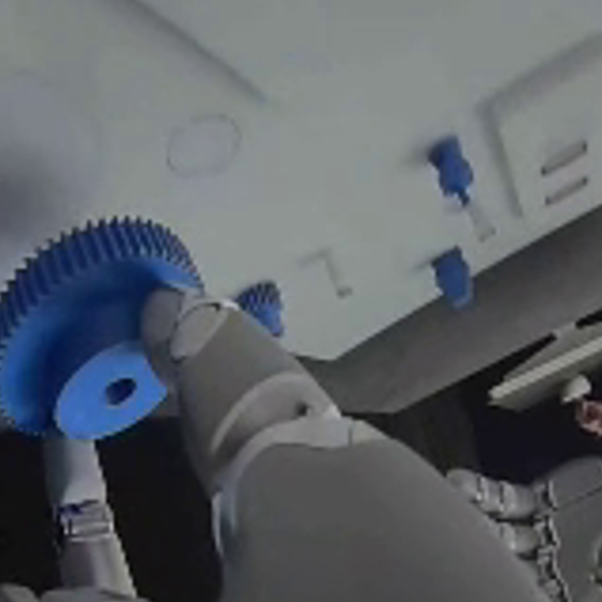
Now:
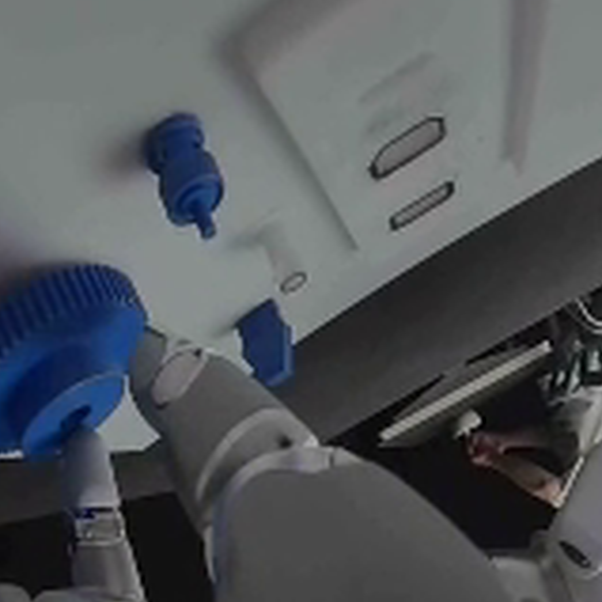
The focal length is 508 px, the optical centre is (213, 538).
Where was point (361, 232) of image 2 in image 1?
[527, 206]
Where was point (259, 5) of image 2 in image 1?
[504, 88]
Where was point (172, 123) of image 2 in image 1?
[449, 140]
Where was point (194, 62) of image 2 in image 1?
[469, 112]
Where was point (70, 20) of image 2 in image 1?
[428, 91]
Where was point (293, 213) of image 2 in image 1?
[489, 192]
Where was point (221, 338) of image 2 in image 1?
[422, 272]
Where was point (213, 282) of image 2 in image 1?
[433, 231]
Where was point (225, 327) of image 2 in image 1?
[427, 264]
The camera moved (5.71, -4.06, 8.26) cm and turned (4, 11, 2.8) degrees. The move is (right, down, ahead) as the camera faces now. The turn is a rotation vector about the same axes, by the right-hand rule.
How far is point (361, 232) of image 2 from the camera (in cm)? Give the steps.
Match in image 1: (527, 206)
Lens distortion: too large to triangulate
Depth by eye ≈ 15.0 cm
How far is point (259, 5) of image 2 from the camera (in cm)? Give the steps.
Match in image 1: (504, 88)
Lens distortion: too large to triangulate
Depth by eye ≈ 7.1 cm
